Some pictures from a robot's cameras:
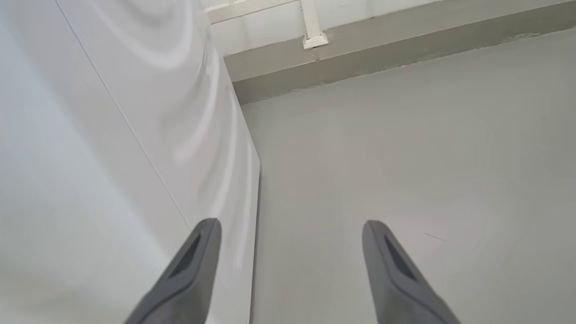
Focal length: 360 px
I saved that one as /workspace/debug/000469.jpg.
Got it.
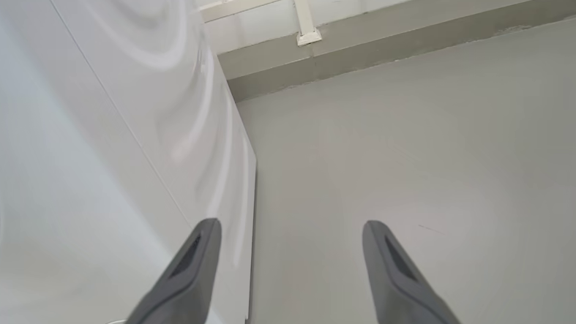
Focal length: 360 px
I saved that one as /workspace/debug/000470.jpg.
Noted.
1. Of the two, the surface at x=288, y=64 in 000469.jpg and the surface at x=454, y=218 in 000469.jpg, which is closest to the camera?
the surface at x=454, y=218 in 000469.jpg
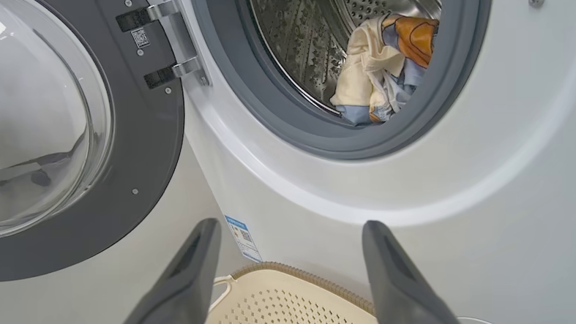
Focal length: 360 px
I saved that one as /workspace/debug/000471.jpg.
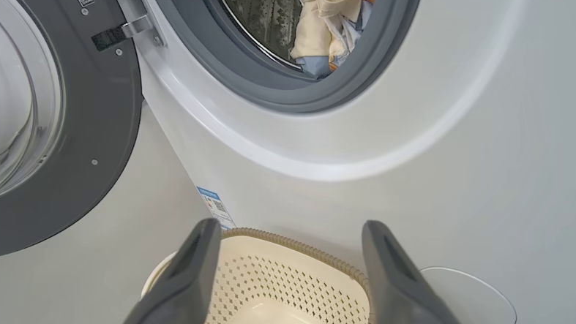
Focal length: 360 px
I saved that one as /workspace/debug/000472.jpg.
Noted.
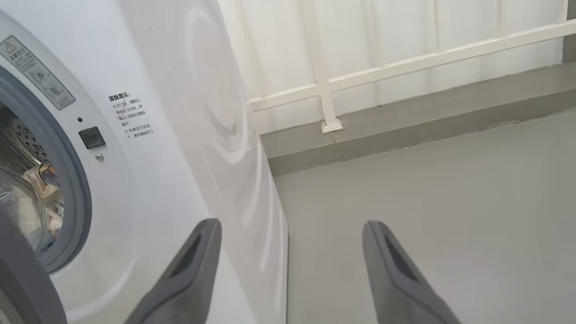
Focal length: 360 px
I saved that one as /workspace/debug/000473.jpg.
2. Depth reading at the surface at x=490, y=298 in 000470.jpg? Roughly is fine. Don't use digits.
forty-one centimetres
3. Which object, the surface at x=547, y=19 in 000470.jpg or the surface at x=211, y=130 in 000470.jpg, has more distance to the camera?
the surface at x=547, y=19 in 000470.jpg
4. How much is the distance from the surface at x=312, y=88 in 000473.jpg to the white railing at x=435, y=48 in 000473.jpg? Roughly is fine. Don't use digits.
forty-one centimetres
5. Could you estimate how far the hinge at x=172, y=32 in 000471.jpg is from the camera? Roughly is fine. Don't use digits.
forty-five centimetres
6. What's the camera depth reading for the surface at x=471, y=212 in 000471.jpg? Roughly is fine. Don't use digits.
thirty centimetres
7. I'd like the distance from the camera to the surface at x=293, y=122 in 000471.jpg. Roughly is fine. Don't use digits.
forty-four centimetres
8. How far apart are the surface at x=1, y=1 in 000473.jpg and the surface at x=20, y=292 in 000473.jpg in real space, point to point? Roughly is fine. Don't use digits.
twenty-five centimetres
